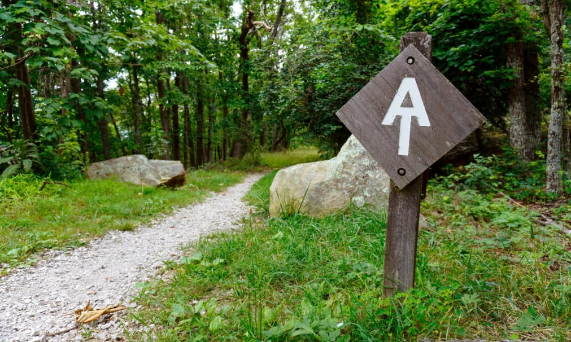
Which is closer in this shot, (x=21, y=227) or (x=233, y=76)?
(x=21, y=227)

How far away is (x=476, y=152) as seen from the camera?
7032mm

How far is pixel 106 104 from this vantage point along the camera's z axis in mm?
5990

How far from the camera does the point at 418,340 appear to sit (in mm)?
1612

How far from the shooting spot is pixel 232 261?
287 centimetres

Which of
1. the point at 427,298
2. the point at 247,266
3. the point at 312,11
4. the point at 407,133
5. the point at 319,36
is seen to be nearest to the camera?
the point at 407,133

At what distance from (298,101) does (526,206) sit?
217 inches

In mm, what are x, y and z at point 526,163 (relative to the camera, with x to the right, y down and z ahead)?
(4878, -143, 5611)

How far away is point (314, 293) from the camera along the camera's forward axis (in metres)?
2.14

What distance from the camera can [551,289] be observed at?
2.07m

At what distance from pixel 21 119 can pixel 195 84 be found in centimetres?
808

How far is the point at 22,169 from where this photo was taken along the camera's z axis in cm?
577

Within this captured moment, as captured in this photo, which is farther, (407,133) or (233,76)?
(233,76)

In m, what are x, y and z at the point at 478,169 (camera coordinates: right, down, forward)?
(3.59, -0.04, 5.16)

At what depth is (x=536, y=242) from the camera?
9.49ft

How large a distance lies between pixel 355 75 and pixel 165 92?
8.07 m

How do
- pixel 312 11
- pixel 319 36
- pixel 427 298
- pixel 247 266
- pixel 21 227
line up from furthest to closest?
pixel 312 11, pixel 319 36, pixel 21 227, pixel 247 266, pixel 427 298

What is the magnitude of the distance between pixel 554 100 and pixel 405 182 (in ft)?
16.3

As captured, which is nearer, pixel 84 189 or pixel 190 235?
pixel 190 235

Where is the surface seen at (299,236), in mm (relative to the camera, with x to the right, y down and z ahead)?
(165, 792, 3377)

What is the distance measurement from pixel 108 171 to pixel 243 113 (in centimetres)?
789

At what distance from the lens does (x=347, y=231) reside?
3382 mm

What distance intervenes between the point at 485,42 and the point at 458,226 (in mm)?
4404
